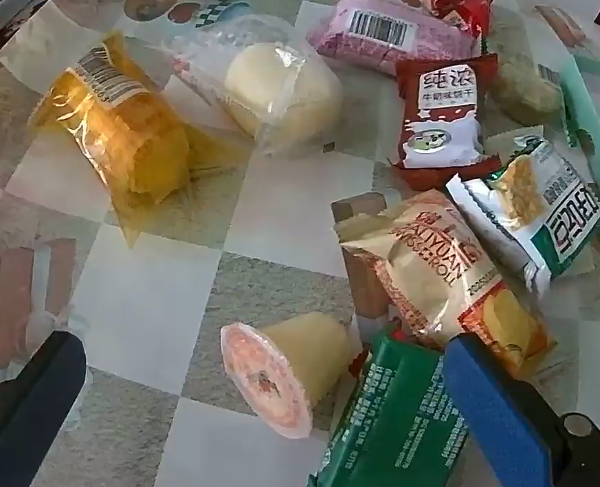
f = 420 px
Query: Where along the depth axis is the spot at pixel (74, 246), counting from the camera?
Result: 0.179 m
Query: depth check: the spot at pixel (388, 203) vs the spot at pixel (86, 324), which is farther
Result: the spot at pixel (388, 203)
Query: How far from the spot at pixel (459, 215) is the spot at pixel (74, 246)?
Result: 0.173 m
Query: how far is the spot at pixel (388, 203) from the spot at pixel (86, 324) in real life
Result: 0.151 m
